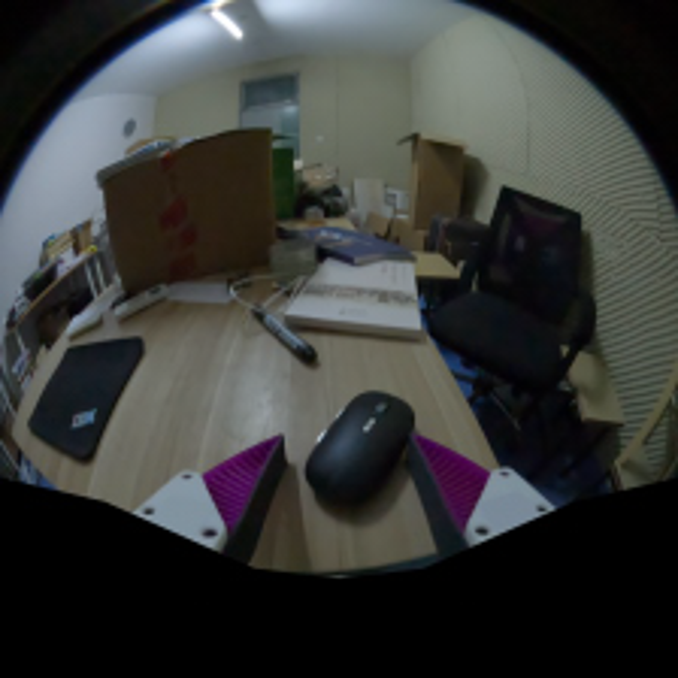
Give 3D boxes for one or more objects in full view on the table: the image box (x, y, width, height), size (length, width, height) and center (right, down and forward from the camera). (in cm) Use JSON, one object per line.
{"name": "black computer mouse", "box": [306, 390, 109, 115], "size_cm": [8.2, 5.1, 4.4], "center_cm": [1.5, 8.1, 17.2]}

